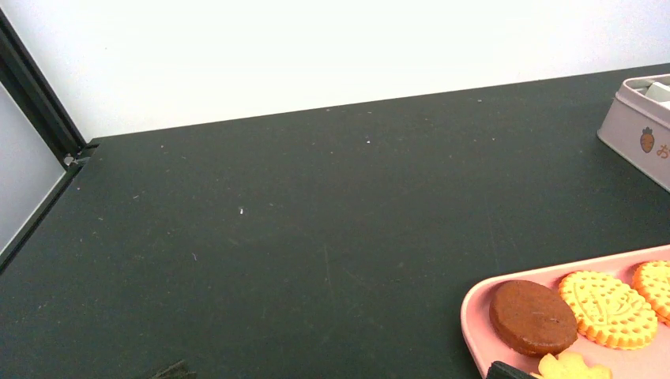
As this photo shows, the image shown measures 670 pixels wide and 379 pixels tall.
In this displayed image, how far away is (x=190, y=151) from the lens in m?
0.398

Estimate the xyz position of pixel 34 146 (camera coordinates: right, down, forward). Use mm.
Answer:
(-362, -54, 405)

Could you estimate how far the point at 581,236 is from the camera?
0.257 m

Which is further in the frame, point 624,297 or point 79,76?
point 79,76

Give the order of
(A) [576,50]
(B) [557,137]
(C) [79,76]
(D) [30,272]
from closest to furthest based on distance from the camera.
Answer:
(D) [30,272] < (B) [557,137] < (C) [79,76] < (A) [576,50]

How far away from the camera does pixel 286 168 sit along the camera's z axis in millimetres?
355

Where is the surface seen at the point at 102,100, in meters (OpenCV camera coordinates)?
(-0.300, -0.116, 0.433)

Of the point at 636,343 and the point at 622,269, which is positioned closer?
the point at 636,343

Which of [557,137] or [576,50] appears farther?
[576,50]

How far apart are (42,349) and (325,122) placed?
32.8 cm

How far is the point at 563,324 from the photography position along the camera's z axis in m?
0.187

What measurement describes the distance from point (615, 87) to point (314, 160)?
0.408 meters

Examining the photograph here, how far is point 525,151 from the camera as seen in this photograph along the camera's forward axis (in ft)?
1.137

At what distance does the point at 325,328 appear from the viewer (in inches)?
8.49

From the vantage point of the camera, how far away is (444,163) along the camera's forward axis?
0.341 meters

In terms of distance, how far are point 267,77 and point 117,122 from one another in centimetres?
21.0

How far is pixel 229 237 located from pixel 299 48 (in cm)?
26.4

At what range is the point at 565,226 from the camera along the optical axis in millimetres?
265

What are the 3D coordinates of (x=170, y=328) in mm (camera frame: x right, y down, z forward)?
(-110, 89, 224)

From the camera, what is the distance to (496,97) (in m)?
0.445

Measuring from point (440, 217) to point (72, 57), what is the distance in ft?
1.471

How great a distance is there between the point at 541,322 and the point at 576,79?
422 mm

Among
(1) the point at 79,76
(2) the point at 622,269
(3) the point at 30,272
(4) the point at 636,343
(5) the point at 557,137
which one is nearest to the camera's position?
(4) the point at 636,343
